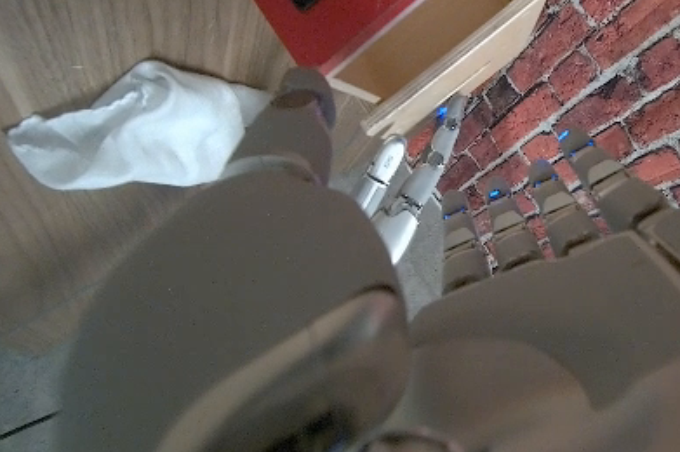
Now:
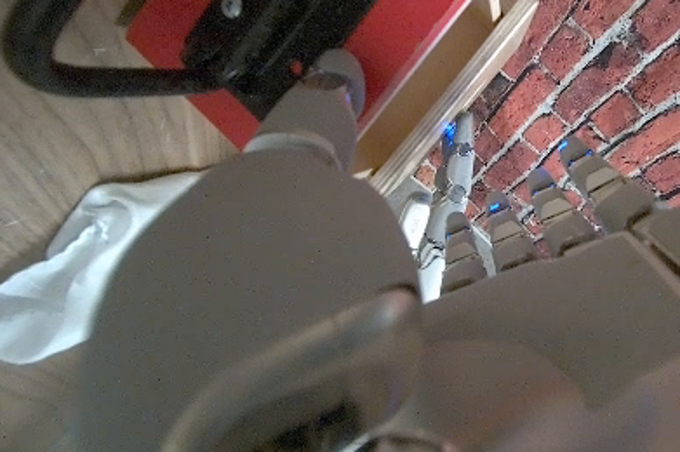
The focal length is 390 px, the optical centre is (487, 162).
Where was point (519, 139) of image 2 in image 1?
[516, 152]
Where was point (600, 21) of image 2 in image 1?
[610, 54]
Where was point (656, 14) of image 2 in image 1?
[661, 57]
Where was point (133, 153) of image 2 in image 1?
[181, 42]
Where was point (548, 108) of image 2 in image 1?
[549, 127]
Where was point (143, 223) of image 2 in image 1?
[177, 101]
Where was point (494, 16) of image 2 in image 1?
out of view
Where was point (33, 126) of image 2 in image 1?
out of view
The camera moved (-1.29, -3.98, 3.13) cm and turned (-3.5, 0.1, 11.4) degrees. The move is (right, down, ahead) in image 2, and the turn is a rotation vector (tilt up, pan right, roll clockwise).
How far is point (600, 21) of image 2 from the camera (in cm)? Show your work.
Match in image 1: (610, 54)
Lens distortion: small, but non-square pixels can throw off triangulation
Depth ≈ 60.3 cm
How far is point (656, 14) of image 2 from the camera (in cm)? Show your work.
Match in image 1: (661, 57)
Lens distortion: small, but non-square pixels can throw off triangulation
Depth ≈ 55.9 cm
